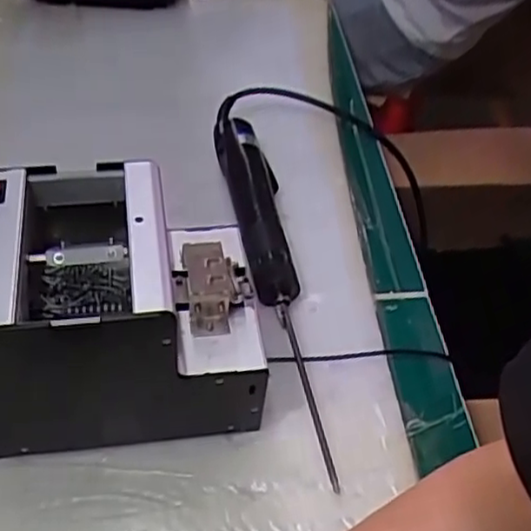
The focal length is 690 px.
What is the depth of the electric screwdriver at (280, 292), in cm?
53.8
